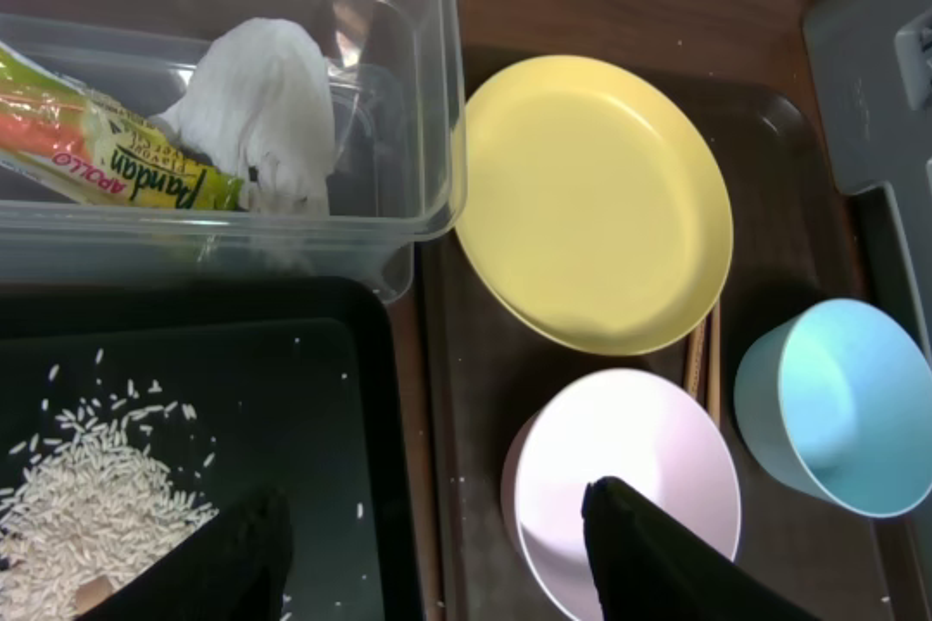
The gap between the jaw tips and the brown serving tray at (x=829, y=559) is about 35.7cm.
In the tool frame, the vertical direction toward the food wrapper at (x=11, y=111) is up.
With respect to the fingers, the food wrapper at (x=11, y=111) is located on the left.
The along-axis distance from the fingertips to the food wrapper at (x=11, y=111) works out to 18.0cm.
